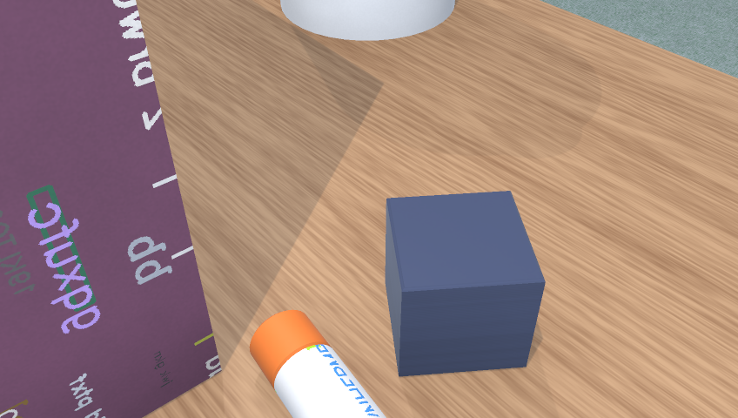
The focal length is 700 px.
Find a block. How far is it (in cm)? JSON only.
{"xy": [460, 283], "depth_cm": 16.1}
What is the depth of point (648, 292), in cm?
20.4
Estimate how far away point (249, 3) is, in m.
0.35
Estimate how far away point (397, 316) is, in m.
0.17
